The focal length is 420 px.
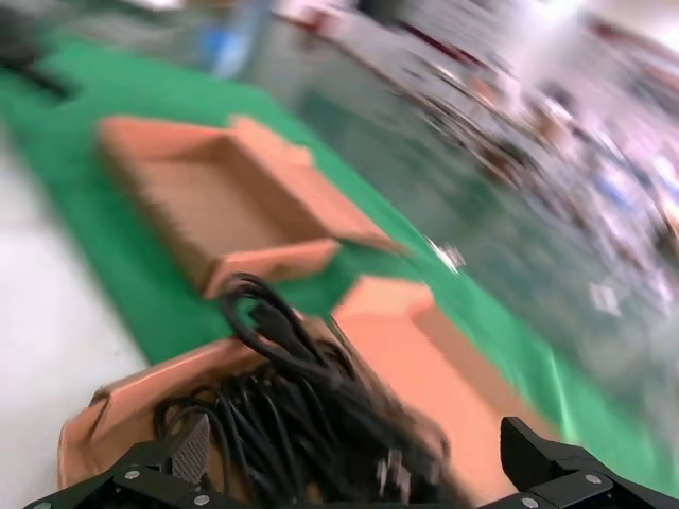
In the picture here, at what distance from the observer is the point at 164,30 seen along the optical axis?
11.676ft

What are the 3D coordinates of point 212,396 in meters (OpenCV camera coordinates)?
(-0.093, 0.101, 0.300)

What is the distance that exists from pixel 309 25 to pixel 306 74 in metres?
1.995

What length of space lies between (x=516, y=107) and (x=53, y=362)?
4.982 meters

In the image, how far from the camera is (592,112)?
416.9cm

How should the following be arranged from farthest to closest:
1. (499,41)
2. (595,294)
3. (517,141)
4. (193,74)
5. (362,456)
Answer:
(499,41) → (517,141) → (595,294) → (193,74) → (362,456)

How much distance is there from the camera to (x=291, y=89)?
3733mm

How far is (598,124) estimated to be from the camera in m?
4.121

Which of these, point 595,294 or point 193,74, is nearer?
point 193,74

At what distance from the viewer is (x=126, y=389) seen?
0.238 metres

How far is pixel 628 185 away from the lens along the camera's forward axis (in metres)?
3.818

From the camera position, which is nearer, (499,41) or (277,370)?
(277,370)

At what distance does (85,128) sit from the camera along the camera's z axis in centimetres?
51.0

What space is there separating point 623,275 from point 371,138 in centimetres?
253.9

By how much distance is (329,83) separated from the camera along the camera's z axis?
4431 millimetres

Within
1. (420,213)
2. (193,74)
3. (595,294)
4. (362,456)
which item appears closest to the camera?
(362,456)

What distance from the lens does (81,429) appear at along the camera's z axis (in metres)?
0.236

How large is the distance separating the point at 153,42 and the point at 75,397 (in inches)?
143.39

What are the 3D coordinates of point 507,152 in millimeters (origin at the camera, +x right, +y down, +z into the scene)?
(1770, -1112, 4411)

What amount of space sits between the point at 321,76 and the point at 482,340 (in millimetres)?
4474

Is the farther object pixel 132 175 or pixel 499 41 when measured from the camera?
pixel 499 41

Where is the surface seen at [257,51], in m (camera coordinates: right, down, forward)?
(-0.850, -2.071, 4.170)

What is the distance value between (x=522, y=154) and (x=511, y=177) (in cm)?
26.6
